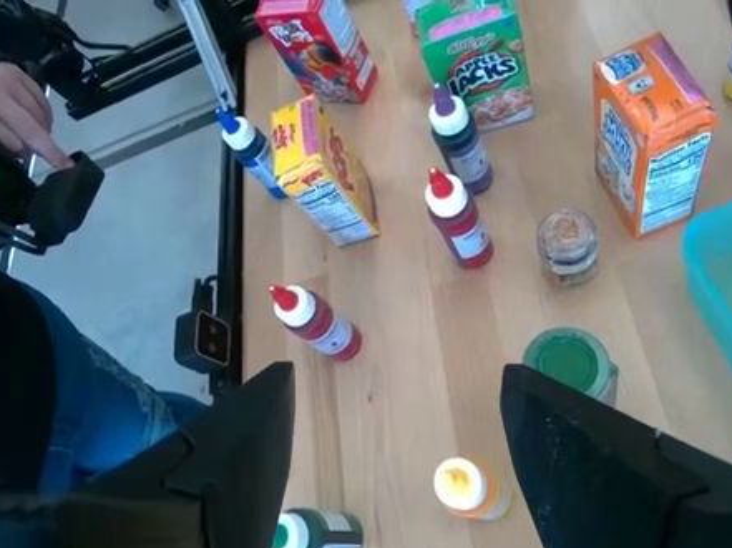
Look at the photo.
Which side of the image has the orange carton at (656, 117) in it, left or right?
right
Would tapping the orange carton at (656, 117) from the right move it closer to the middle of the image?
yes
